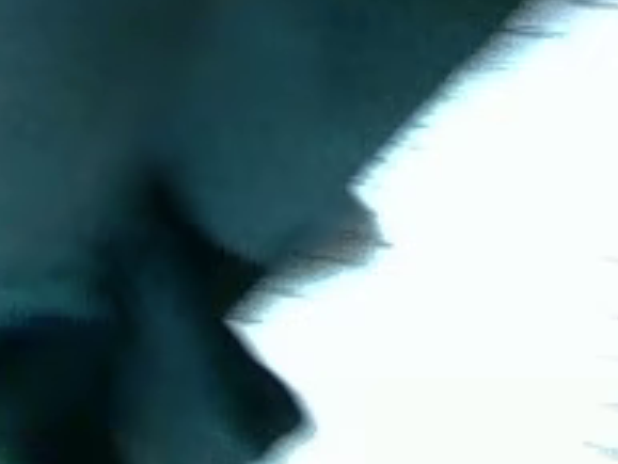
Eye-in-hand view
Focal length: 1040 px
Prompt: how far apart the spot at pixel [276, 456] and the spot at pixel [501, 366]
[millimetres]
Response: approx 46 mm

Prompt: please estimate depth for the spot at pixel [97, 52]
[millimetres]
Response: Close to 124 mm.

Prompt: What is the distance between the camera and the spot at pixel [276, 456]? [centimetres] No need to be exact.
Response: Depth: 18 cm.

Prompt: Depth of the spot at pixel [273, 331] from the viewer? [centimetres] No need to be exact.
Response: Roughly 17 cm.

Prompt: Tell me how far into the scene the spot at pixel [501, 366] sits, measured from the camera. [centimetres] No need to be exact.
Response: 16 cm, roughly.

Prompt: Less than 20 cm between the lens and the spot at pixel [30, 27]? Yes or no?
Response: yes

